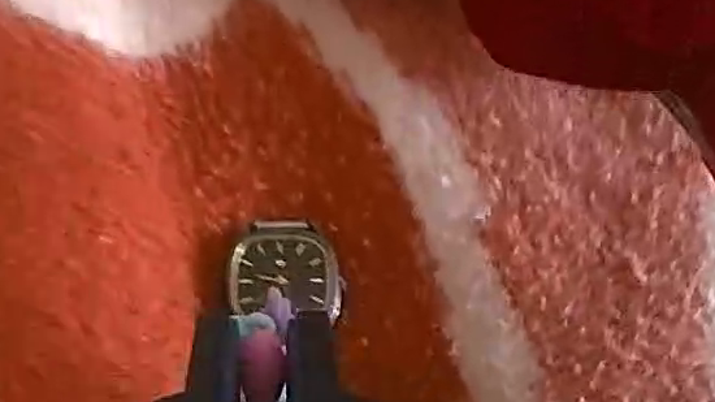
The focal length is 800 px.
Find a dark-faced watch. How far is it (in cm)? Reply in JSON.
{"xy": [285, 255], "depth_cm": 21.3}
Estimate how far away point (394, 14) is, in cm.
26.0
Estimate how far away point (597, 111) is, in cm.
23.7
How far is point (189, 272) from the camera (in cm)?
20.8
